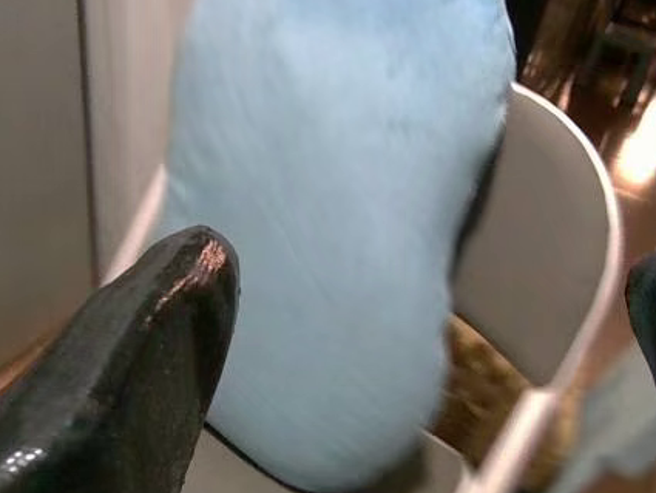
Relative to the camera, the spot at (x=284, y=326) sits at a depth of 493 millimeters.
Relative to the camera, the spot at (x=94, y=67) sits at a depth of 804 millimeters.
Relative to the camera, the spot at (x=85, y=73) sits at a depth of 800 millimeters.
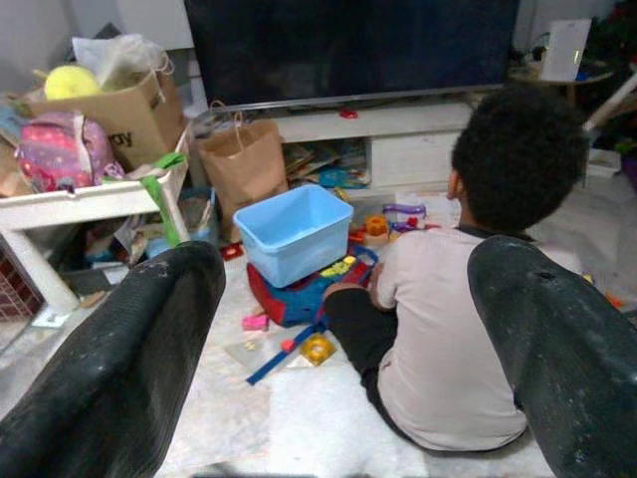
Relative to the camera, the spot at (x=280, y=287) sits at a depth of 1146 millimeters.
Relative to the camera, the spot at (x=161, y=81) sits at a depth of 1133 millimeters.
Relative to the camera, the spot at (x=321, y=289) sits at a depth of 1161 millimeters.
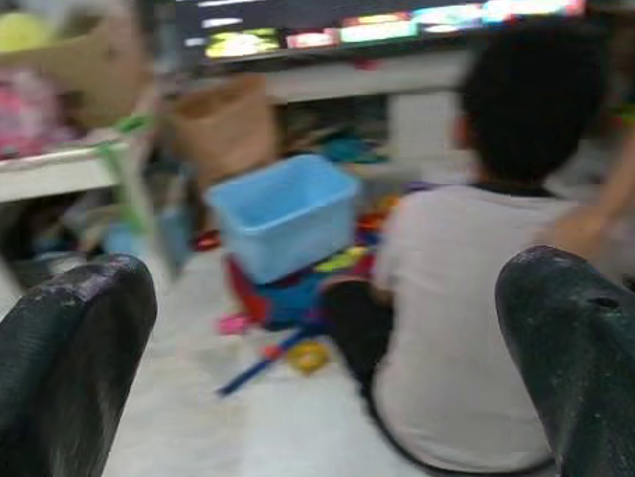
Relative to the camera, the spot at (x=63, y=364) sits at a depth of 65 millimeters.
Relative to the camera, the spot at (x=229, y=331) sits at a depth of 1222 millimeters.
Relative to the camera, the spot at (x=598, y=413) sits at a depth of 73 millimeters.
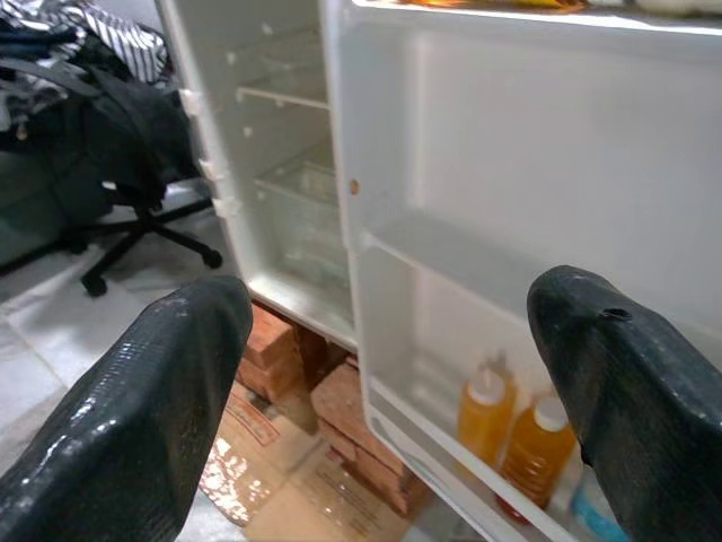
Relative to the camera, the spot at (x=280, y=475) sits at a depth of 897 millimeters.
Relative to the camera, the spot at (x=91, y=81) sits at a depth of 1133 millimeters.
Relative to the camera, the spot at (x=20, y=77) sits at a depth of 1072 millimeters.
